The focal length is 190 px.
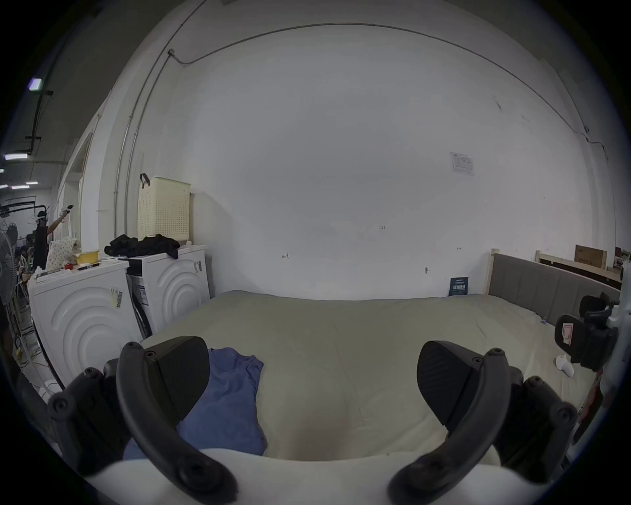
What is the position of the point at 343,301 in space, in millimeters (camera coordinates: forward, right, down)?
(1128, 173, 299)

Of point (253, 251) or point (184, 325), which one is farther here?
point (253, 251)

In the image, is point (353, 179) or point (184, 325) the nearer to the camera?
point (184, 325)

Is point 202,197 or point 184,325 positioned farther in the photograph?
point 202,197

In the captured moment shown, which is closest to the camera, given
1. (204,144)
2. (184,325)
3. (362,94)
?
(184,325)

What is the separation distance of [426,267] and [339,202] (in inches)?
29.33

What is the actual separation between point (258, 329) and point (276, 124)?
1341 millimetres

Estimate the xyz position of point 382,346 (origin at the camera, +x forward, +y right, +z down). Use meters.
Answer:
(0.637, 0.258, 0.361)

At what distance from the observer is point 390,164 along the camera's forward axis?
1.090m

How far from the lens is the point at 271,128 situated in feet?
3.761

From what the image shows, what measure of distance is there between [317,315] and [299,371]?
41.8 centimetres

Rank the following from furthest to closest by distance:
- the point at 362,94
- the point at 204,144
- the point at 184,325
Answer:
the point at 204,144
the point at 362,94
the point at 184,325

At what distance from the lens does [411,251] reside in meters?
1.144

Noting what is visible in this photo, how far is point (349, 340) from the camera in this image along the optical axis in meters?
0.696

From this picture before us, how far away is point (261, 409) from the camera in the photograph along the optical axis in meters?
0.356

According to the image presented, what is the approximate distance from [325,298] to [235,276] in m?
0.692

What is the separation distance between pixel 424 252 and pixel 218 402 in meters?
1.334

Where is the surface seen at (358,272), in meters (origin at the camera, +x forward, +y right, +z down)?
(1.201, 0.280, 0.127)

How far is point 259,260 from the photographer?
4.197ft

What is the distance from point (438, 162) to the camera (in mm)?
1036

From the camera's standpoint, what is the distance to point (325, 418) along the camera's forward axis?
34.2 centimetres

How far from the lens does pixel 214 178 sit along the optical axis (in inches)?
49.20

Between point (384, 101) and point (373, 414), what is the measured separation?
1709 mm
